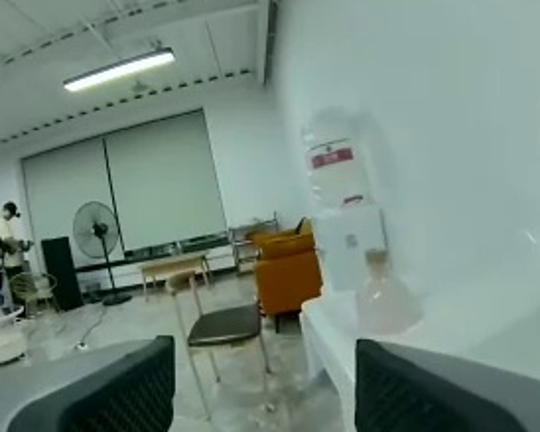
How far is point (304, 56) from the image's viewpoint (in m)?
2.06

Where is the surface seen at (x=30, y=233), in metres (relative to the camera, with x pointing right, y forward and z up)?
(-3.969, 4.119, -0.360)

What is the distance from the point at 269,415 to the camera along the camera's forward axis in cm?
126.7

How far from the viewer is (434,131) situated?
0.81 meters

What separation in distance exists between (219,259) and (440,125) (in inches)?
152.43

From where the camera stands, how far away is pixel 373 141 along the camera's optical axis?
1.26 meters

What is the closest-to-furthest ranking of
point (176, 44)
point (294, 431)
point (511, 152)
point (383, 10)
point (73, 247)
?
point (511, 152), point (383, 10), point (294, 431), point (176, 44), point (73, 247)

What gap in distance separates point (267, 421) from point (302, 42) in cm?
237.9

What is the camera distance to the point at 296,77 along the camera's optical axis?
2478 millimetres

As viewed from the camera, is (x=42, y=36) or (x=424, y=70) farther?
(x=42, y=36)

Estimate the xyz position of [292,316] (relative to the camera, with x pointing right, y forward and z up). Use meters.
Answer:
(0.183, 2.332, -0.805)

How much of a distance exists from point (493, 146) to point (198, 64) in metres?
3.84

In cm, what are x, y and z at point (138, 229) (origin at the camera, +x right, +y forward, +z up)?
(-196.3, 422.9, -22.6)

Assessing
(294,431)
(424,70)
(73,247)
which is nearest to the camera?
(424,70)

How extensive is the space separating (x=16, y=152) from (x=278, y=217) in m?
4.55

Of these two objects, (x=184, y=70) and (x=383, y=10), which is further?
(x=184, y=70)

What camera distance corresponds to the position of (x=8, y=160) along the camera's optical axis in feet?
13.13

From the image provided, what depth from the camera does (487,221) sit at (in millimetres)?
665

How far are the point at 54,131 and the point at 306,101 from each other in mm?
4211

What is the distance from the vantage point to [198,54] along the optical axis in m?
3.35

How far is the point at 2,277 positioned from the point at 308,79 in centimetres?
463.2

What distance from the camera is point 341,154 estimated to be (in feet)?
4.41

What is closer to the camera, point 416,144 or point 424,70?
point 424,70
